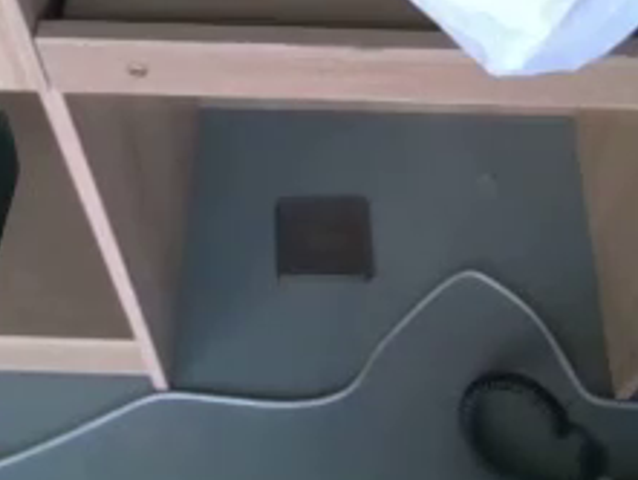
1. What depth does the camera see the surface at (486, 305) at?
109.9 cm
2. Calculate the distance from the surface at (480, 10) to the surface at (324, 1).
17.6 cm
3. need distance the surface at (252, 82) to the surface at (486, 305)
61.9 cm
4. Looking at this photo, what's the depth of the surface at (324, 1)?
52.5 cm
